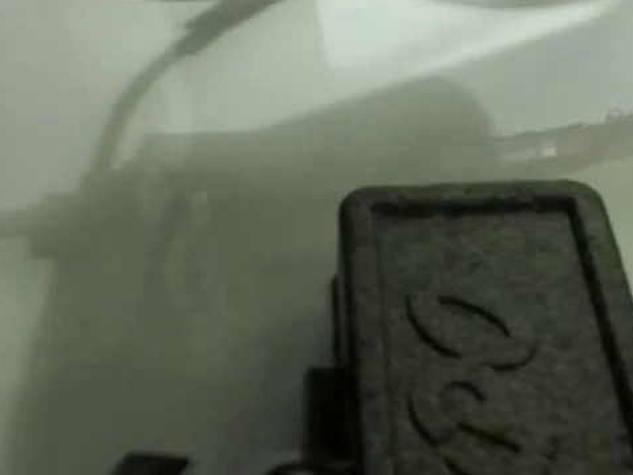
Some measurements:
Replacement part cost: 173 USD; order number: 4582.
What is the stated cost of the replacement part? 173 USD
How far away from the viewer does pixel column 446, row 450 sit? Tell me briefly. Approximately 145 millimetres.
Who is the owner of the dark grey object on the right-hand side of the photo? The photo cannot tell.
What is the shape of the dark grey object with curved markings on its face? It is rectangular with rounded corners.
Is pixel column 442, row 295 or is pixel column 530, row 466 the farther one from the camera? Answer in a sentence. I'd go with pixel column 442, row 295.
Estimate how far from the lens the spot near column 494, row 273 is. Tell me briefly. About 169 millimetres.
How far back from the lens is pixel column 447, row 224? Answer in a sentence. I'd say 178 millimetres.
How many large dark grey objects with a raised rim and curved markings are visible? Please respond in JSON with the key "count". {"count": 1}
